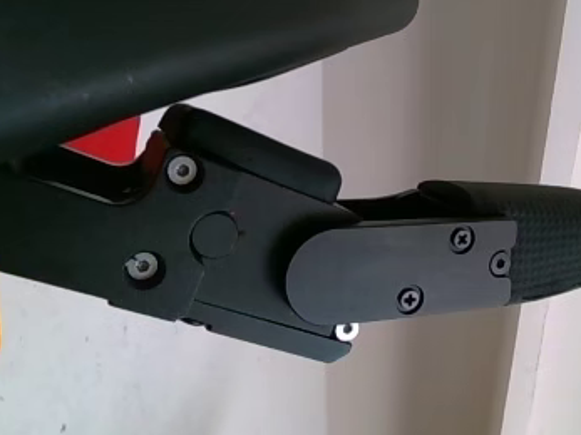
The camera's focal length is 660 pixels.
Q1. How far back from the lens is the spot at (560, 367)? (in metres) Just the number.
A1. 0.573

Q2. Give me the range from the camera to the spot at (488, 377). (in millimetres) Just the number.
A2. 607

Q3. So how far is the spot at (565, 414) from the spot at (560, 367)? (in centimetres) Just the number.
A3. 5.6

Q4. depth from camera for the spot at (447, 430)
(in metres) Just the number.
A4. 0.651

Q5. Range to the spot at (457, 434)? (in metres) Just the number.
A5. 0.648

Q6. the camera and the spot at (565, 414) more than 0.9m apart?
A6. No

